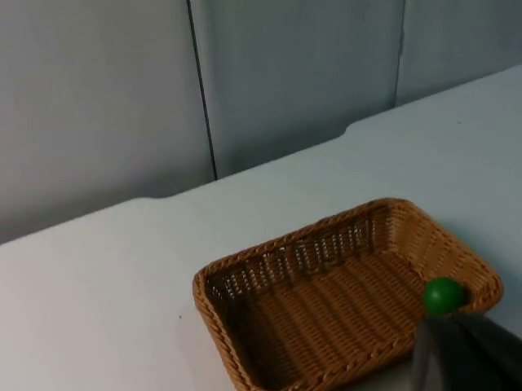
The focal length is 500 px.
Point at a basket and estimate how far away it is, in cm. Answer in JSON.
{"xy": [285, 245], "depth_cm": 59.6}
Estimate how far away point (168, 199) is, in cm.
79.9
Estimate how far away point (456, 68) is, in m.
1.031
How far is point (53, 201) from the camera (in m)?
0.784
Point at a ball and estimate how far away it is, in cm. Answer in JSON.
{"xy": [443, 295], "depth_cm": 52.7}
